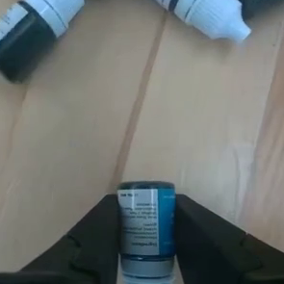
The surface at x=35, y=73 vs the blue bottle at x=145, y=222: how much deeper into the scene is the first? [cm]
Answer:
2.3
From the blue bottle at x=145, y=222, how far is the surface at x=130, y=44? [cm]
Answer:
6.7
Could you work out the distance between the surface at x=18, y=122 and the surface at x=270, y=74? [cm]
Answer:
9.6
Q: distance between the surface at x=274, y=2 and the surface at x=35, y=73? [cm]
Answer:
8.9
Straight-line distance, the surface at x=273, y=71 to the surface at x=71, y=134? [cm]
Answer:
7.8
How much distance separates the camera from the surface at x=71, y=134? [cm]
Answer:
11.5
Estimate how far from the lens the surface at x=270, y=74 is. [cm]
Answer:
12.0
the depth at the surface at x=18, y=122? [cm]
Answer:
11.5
